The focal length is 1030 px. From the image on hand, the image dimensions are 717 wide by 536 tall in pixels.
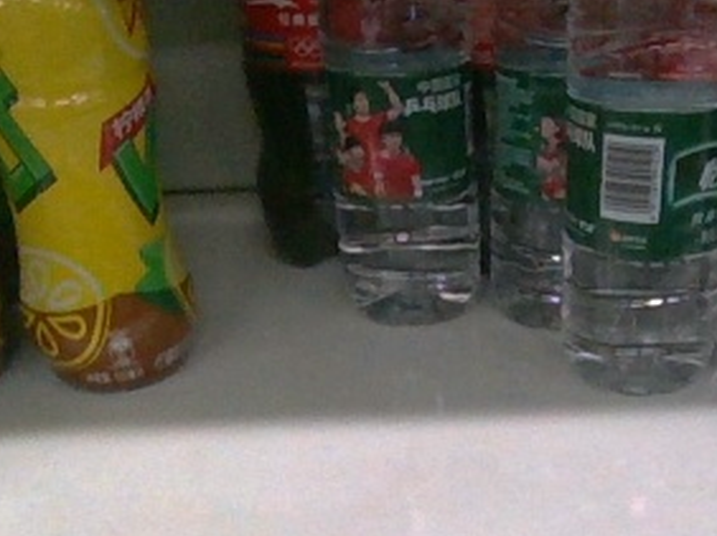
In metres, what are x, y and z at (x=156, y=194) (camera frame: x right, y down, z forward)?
(-0.076, -0.027, 0.420)

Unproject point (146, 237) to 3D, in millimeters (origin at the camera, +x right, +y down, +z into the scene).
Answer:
(-80, -10, 416)

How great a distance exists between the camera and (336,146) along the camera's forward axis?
452 millimetres

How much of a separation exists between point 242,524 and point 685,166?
196mm

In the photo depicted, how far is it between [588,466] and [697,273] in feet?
0.279

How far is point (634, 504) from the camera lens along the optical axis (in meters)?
0.333

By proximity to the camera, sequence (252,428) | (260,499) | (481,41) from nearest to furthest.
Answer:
(260,499)
(252,428)
(481,41)

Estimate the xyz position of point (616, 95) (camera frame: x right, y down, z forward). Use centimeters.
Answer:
(8.9, -6.0, 35.5)

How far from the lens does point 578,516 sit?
13.01 inches

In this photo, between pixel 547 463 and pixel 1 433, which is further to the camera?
pixel 1 433

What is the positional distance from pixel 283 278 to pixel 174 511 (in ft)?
0.639

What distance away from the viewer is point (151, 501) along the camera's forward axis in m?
0.360

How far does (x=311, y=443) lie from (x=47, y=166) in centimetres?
13.5

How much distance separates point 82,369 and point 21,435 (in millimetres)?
35

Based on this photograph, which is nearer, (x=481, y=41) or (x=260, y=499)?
(x=260, y=499)

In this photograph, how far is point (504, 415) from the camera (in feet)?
1.295

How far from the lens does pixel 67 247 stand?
402 mm

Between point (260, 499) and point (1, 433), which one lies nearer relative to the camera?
point (260, 499)

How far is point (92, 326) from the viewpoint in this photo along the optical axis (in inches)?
16.27

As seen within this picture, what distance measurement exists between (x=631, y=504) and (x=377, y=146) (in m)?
0.186

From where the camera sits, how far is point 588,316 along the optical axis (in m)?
0.394

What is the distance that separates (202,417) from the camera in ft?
1.341

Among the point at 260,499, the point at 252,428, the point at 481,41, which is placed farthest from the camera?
the point at 481,41
